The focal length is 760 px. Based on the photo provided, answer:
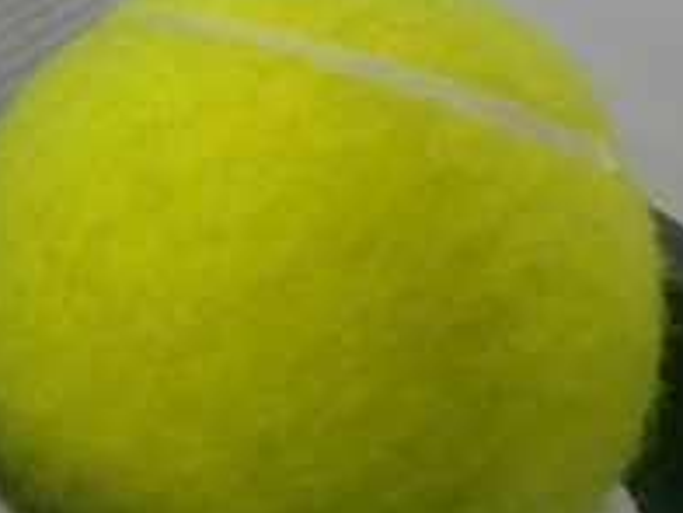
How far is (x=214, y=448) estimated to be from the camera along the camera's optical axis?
0.055 meters

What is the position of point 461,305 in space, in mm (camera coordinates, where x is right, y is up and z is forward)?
(9, -4, 58)

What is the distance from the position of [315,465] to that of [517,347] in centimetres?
1.8

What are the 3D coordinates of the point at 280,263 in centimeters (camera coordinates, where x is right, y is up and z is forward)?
(-0.5, -0.1, 5.5)

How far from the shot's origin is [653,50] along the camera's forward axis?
22.6cm

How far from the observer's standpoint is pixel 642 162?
0.688 ft

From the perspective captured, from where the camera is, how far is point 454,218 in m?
0.058

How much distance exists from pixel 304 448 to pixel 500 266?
20 mm

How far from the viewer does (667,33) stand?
22.8 cm

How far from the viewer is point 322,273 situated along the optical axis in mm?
56

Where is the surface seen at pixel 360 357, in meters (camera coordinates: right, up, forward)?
(0.001, -0.007, 0.056)

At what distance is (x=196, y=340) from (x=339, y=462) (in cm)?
1.4

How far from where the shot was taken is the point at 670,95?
0.218 meters

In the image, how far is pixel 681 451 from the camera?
0.279 feet

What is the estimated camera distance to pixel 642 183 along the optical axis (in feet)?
0.679
